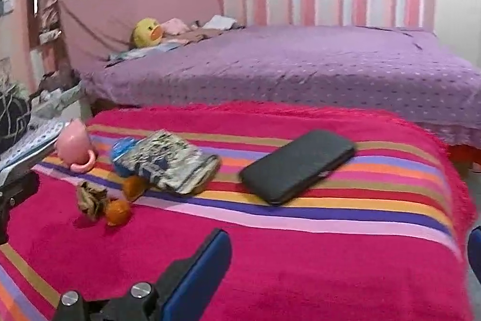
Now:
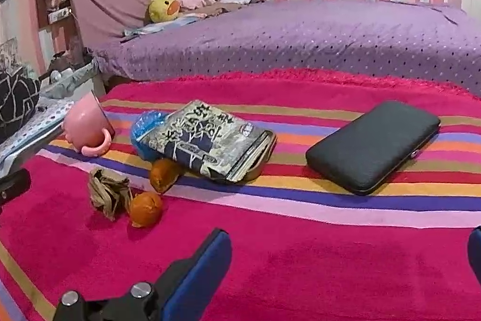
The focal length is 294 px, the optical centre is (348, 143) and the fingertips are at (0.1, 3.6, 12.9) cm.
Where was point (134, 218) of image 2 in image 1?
[109, 218]
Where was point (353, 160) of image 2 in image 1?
[273, 178]
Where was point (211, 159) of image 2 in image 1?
[167, 176]
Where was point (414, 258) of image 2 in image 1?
[302, 254]
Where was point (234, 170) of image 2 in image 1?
[184, 185]
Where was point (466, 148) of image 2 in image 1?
[373, 169]
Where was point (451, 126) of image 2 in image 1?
[368, 150]
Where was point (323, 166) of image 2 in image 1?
[250, 183]
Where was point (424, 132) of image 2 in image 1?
[338, 156]
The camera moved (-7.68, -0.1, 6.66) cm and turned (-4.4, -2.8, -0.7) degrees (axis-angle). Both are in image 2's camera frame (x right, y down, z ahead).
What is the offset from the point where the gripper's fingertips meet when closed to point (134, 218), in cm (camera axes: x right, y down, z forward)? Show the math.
Same point in image 1: (109, 218)
Lens distortion: too large to triangulate
Estimated depth ≈ 19.8 cm
Right of the camera ≈ -18.4 cm
Down from the camera ≈ 6.4 cm
From the fingertips = (right, down, depth) - fingertips = (-18.4, 6.4, 19.8) - (0.1, 3.6, 12.9) = (-18.5, 2.8, 6.9) cm
Would closing now pinch that exact spot? no
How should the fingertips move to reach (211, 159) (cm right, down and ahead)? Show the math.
Same point in image 1: (167, 176)
Lens distortion: too large to triangulate
Estimated depth ≈ 25.1 cm
Right of the camera ≈ -12.7 cm
Down from the camera ≈ 1.5 cm
From the fingertips = (right, down, depth) - fingertips = (-12.7, 1.5, 25.1) - (0.1, 3.6, 12.9) = (-12.8, -2.1, 12.2) cm
Would closing now pinch that exact spot? no
